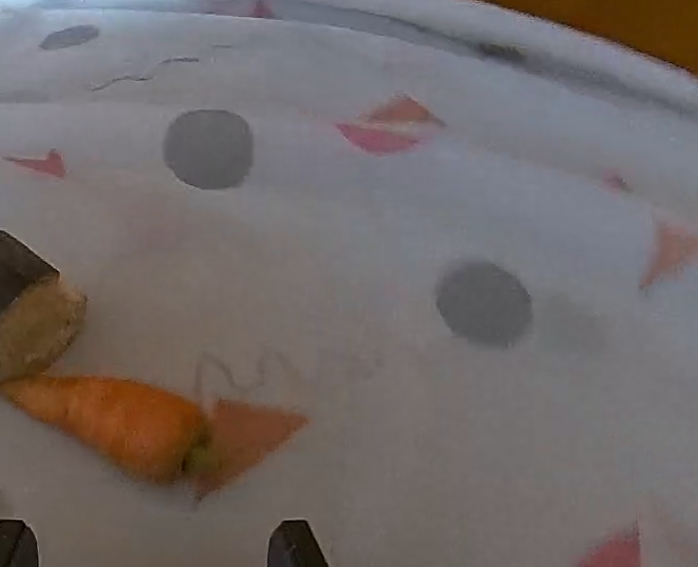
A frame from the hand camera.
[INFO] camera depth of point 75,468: 5.3 inches
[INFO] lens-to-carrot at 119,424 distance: 5.1 inches
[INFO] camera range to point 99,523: 5.0 inches
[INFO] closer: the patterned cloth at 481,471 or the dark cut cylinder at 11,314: The dark cut cylinder
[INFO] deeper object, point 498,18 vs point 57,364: Point 498,18
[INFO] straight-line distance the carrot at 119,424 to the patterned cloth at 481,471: 3.5 inches
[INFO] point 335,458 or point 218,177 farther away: Point 218,177
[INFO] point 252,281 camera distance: 7.3 inches
